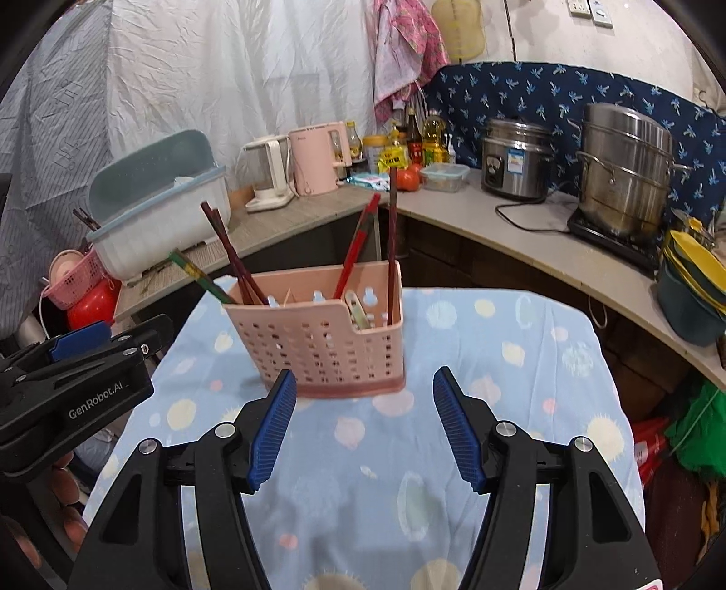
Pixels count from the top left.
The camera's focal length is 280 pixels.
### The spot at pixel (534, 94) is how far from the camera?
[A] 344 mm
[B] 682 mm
B

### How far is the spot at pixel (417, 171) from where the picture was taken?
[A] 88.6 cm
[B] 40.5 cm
A

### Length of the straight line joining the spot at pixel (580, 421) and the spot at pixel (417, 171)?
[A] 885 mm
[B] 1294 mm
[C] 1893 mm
A

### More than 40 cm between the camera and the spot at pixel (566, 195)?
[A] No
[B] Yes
B

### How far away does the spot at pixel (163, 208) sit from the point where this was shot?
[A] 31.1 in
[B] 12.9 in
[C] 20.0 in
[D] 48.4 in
C

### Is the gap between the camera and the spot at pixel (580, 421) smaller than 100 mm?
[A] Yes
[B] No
B

